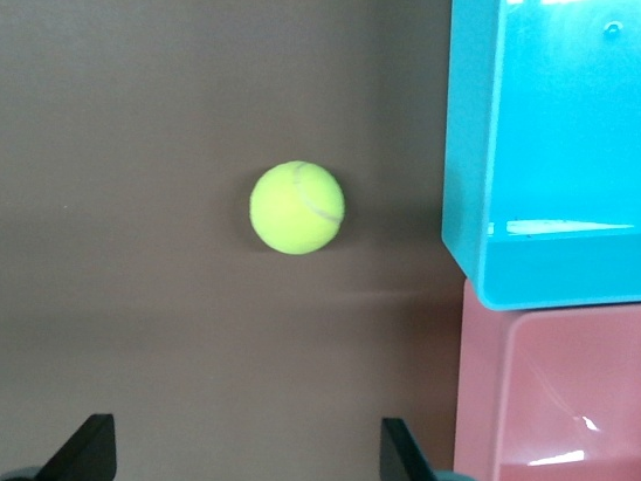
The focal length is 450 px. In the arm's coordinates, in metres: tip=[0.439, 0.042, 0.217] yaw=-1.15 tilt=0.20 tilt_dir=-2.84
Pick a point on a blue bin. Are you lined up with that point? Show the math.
Blue bin: at (548, 214)
Going straight down, the gripper lands at: (271, 251)
Gap right in the image ≈ 0.227 m
Gap up in the image ≈ 0.029 m
Image right, in the arm's axes = (cos(yaw), sin(yaw)) = (cos(-1.15), sin(-1.15)) = (0.408, -0.913)
Image up, in the arm's axes = (-sin(yaw), cos(yaw)) = (0.913, 0.408)
Move = gap right × image right + gap up × image up = 0.227 × (0.408, -0.913) + 0.029 × (0.913, 0.408) = (0.119, -0.195) m
New position = tip + move = (0.439, 0.042) + (0.119, -0.195) = (0.558, -0.153) m
Length of the move = √(0.119² + (-0.195)²) = 0.228 m
Lined up (within 0.02 m)? 0.228 ≥ 0.02, so no
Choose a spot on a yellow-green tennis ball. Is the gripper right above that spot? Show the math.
Yellow-green tennis ball: at (297, 197)
Going straight down, the gripper lands at: (271, 251)
Gap right in the image ≈ 0.020 m
Gap up in the image ≈ 0.055 m
Image right, in the arm's axes = (cos(yaw), sin(yaw)) = (cos(-1.15), sin(-1.15)) = (0.408, -0.913)
Image up, in the arm's axes = (-sin(yaw), cos(yaw)) = (0.913, 0.408)
Move = gap right × image right + gap up × image up = 0.020 × (0.408, -0.913) + 0.055 × (0.913, 0.408) = (0.058, 0.004) m
New position = tip + move = (0.439, 0.042) + (0.058, 0.004) = (0.497, 0.046) m
Length of the move = √(0.058² + 0.004²) = 0.058 m
Lined up (within 0.02 m)? 0.058 ≥ 0.02, so no
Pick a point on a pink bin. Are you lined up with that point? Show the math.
Pink bin: at (555, 396)
Going straight down, the gripper lands at: (271, 251)
Gap right in the image ≈ 0.263 m
Gap up in the image ≈ -0.145 m
Image right, in the arm's axes = (cos(yaw), sin(yaw)) = (cos(-1.15), sin(-1.15)) = (0.408, -0.913)
Image up, in the arm's axes = (-sin(yaw), cos(yaw)) = (0.913, 0.408)
Move = gap right × image right + gap up × image up = 0.263 × (0.408, -0.913) + (-0.145) × (0.913, 0.408) = (-0.025, -0.299) m
New position = tip + move = (0.439, 0.042) + (-0.025, -0.299) = (0.414, -0.257) m
Length of the move = √((-0.025)² + (-0.299)²) = 0.300 m
Lined up (within 0.02 m)? 0.300 ≥ 0.02, so no
